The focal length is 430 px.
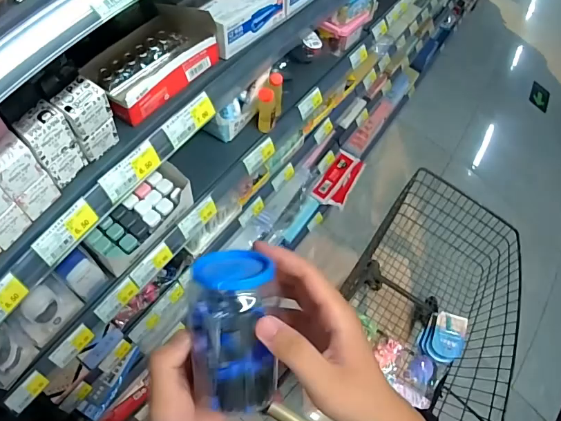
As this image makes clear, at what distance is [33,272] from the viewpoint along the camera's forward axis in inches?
16.95

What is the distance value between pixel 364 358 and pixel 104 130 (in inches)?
14.45

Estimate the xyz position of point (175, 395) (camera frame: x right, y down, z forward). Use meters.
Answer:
(-0.074, 0.138, 0.290)

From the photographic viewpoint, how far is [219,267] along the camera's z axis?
299mm

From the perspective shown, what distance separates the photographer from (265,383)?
0.31 m

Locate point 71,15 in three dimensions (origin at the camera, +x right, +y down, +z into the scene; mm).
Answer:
(-149, -157, 277)

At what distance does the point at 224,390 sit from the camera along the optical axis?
299mm

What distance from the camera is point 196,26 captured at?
0.55 metres

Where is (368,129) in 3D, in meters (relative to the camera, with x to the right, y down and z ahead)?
(0.355, -0.313, 1.632)

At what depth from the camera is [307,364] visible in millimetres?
268

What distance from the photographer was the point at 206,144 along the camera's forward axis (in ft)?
2.65

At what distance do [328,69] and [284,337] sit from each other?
0.80 m

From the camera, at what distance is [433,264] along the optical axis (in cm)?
126.4

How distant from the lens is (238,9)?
1.819 feet
